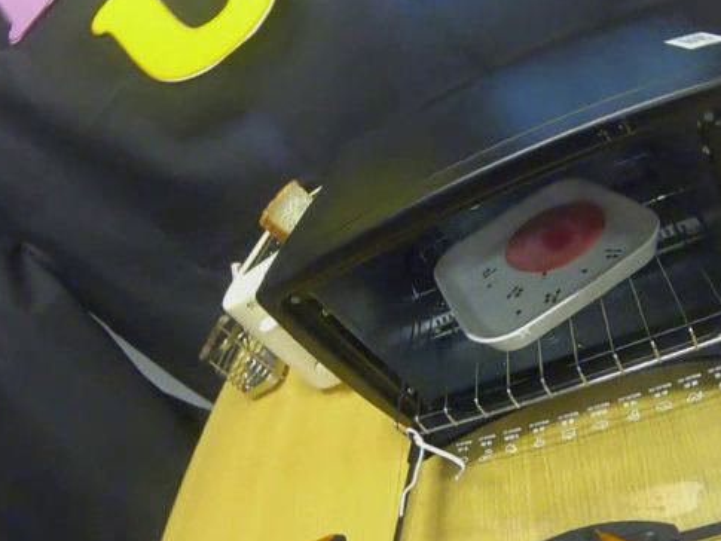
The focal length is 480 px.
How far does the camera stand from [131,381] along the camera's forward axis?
0.720 metres

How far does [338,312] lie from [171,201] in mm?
594

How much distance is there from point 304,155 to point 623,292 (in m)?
0.534

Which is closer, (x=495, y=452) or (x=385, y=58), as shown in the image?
(x=495, y=452)

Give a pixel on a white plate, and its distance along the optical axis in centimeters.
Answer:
[489, 302], 33.1 centimeters

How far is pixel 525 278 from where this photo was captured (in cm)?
33.0

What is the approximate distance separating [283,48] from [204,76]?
13.2 centimetres

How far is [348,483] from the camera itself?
0.390 meters

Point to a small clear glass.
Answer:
(240, 357)

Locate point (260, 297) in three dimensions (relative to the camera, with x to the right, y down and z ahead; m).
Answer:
(-0.059, 0.017, 0.278)

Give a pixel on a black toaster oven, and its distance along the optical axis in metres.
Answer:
[549,124], 0.207 metres

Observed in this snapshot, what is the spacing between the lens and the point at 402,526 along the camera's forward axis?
0.876 feet

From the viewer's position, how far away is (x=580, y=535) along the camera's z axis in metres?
0.204

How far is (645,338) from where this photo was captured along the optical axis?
0.253 metres

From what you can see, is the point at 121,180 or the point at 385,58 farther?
the point at 121,180

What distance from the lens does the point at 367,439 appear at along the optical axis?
42.5 cm

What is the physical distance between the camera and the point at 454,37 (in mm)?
564

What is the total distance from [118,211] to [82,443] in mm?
456

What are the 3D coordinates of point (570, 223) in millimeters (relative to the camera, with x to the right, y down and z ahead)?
(162, -47, 353)

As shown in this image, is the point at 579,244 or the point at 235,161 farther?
the point at 235,161
